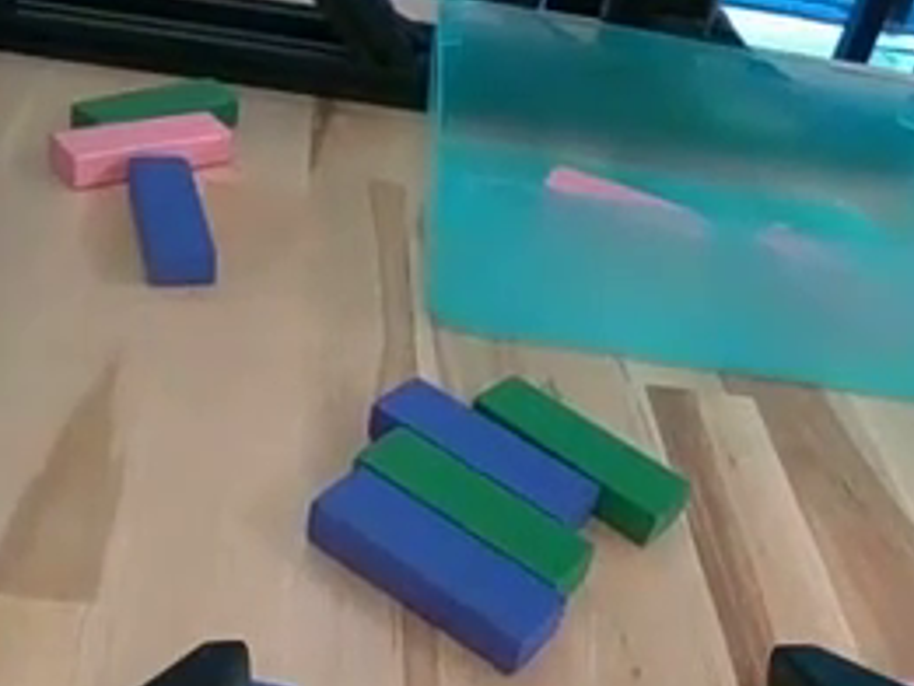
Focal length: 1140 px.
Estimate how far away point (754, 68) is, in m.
0.546
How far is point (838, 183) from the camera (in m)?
0.571
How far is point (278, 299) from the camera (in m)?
0.434
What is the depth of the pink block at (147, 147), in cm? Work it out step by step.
Actual span ≈ 7.7 cm
Edges: (54, 161), (231, 136)
Apparent span = √((231 - 54)² + (161 - 136)²) = 179 px
Depth = focal length · actual span / apparent span = 1140 · 7.7 / 179 = 49.0 cm
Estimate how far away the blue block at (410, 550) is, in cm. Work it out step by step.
Actual span ≈ 7.6 cm
Edges: (325, 493), (543, 640)
Apparent span = √((543 - 325)² + (640 - 493)²) = 263 px
Depth = focal length · actual span / apparent span = 1140 · 7.6 / 263 = 32.9 cm
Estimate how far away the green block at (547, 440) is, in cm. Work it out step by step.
Actual span ≈ 7.7 cm
Edges: (478, 397), (674, 519)
Apparent span = √((674 - 478)² + (519 - 397)²) = 231 px
Depth = focal length · actual span / apparent span = 1140 · 7.7 / 231 = 38.0 cm
